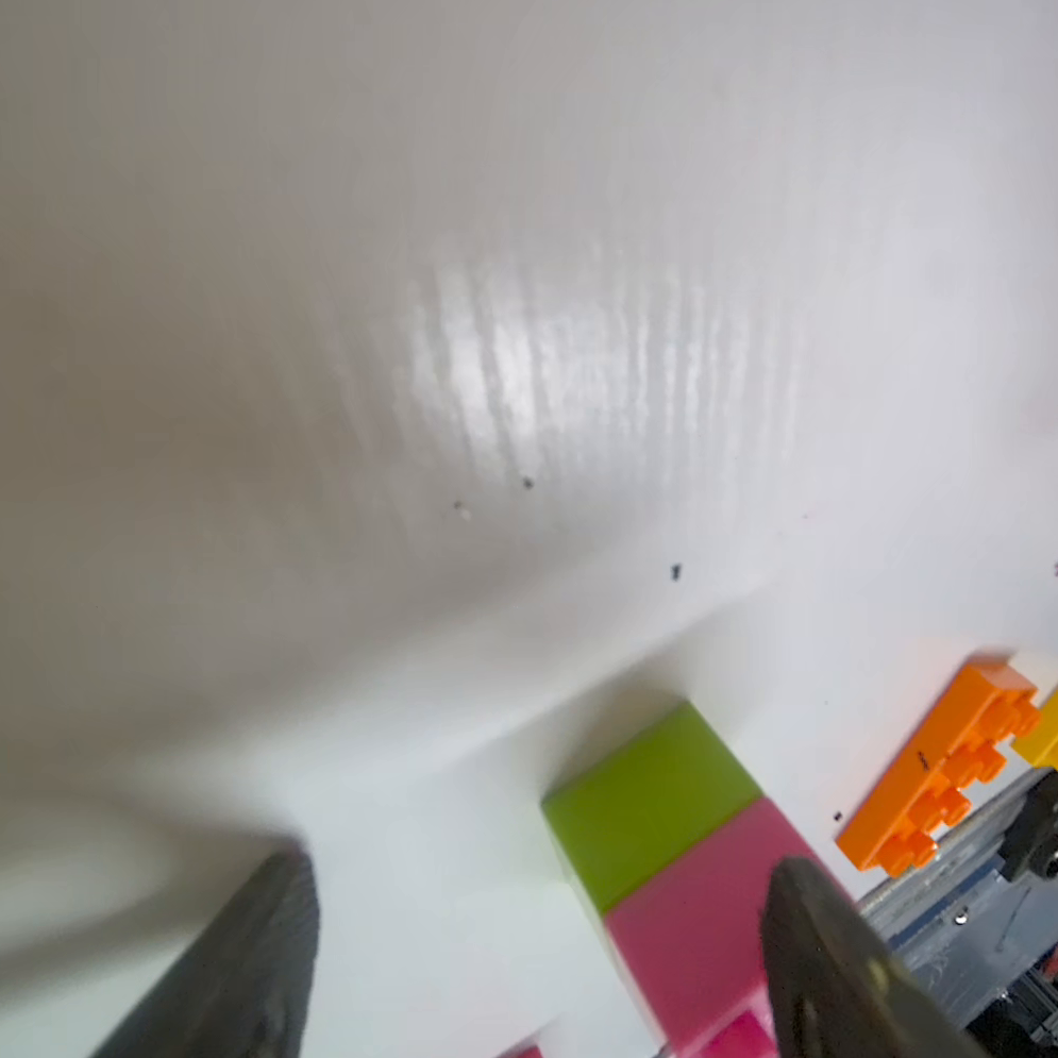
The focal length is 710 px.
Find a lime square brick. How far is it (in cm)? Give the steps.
Position in the image: (667, 787)
Edges: (570, 860), (722, 744)
Apparent size = sqrt((722 - 570)^2 + (860 - 744)^2) = 191 px
Physical size: about 3.0 cm
Distance = focal length * physical size / apparent size = 710 * 3.0 / 191 = 11.2 cm
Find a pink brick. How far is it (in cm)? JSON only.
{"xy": [682, 928], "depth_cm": 10.2}
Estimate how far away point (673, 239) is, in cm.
7.2
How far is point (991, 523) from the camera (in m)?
0.144
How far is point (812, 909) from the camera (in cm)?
8.0
